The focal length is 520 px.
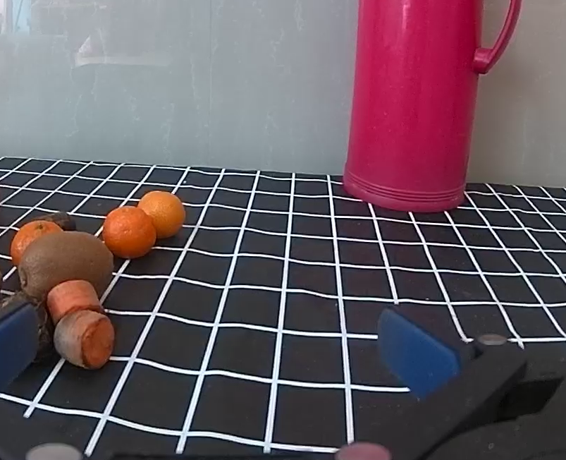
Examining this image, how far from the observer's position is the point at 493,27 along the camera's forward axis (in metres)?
0.55

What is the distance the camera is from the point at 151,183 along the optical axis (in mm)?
539

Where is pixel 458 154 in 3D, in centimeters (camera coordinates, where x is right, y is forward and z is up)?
(17.8, 50.5, 7.3)

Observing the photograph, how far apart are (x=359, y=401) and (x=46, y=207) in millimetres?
341

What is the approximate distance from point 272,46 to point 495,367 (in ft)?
1.79

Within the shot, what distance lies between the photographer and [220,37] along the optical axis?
0.57 m

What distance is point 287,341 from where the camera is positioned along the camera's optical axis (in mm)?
308

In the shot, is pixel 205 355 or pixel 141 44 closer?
pixel 205 355

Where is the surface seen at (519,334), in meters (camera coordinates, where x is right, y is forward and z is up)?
(0.160, 0.323, -0.071)

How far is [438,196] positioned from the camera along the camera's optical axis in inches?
20.14

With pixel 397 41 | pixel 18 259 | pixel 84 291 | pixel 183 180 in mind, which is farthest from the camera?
pixel 183 180

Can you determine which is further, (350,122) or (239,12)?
(350,122)

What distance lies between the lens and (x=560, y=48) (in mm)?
562

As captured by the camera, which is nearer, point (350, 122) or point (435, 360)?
point (435, 360)

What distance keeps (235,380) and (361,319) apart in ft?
0.33

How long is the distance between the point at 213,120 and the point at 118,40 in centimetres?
15.1

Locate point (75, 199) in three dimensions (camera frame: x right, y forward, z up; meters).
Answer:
(-0.201, 0.480, 0.028)

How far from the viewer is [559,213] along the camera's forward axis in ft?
1.75

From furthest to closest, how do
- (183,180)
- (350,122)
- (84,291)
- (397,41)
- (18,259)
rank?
1. (350,122)
2. (183,180)
3. (397,41)
4. (18,259)
5. (84,291)

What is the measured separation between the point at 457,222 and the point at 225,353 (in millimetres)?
296

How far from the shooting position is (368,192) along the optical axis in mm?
526

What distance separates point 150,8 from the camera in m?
0.56

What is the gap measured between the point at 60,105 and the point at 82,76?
0.158 ft
